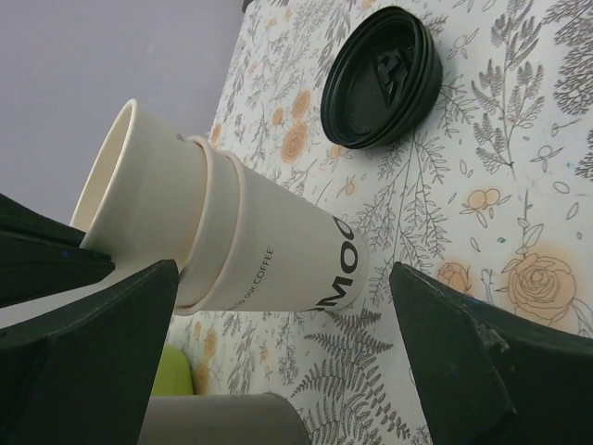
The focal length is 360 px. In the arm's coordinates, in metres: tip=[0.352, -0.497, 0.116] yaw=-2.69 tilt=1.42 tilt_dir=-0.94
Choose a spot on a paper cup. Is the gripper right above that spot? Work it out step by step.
Paper cup: at (139, 208)
Going straight down, the gripper lands at: (415, 305)
Error right in the picture ≈ -0.018 m
Error up in the picture ≈ 0.015 m
Picture right, in the arm's axes = (cos(yaw), sin(yaw)) = (cos(-2.69), sin(-2.69)) = (-0.900, -0.436)
Picture up, in the arm's axes = (-sin(yaw), cos(yaw)) = (0.436, -0.900)
Move = error right × picture right + error up × picture up = -0.018 × (-0.900, -0.436) + 0.015 × (0.436, -0.900) = (0.023, -0.006) m
New position = tip + move = (0.352, -0.497) + (0.023, -0.006) = (0.375, -0.503) m
Distance to move = √(0.023² + (-0.006)²) = 0.024 m
Lined up (within 0.02 m)? 0.024 ≥ 0.02, so no
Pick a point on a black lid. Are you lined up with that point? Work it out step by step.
Black lid: at (382, 88)
Going straight down, the gripper lands at: (415, 305)
Error right in the picture ≈ 0.014 m (as if seen from straight overhead; perspective puts the point's pixel left of the landing spot)
Error up in the picture ≈ 0.139 m
Picture right, in the arm's axes = (cos(yaw), sin(yaw)) = (cos(-2.69), sin(-2.69)) = (-0.900, -0.436)
Picture up, in the arm's axes = (-sin(yaw), cos(yaw)) = (0.436, -0.900)
Move = error right × picture right + error up × picture up = 0.014 × (-0.900, -0.436) + 0.139 × (0.436, -0.900) = (0.048, -0.131) m
New position = tip + move = (0.352, -0.497) + (0.048, -0.131) = (0.400, -0.628) m
Distance to move = √(0.048² + (-0.131)²) = 0.140 m
Lined up (within 0.02 m)? 0.140 ≥ 0.02, so no
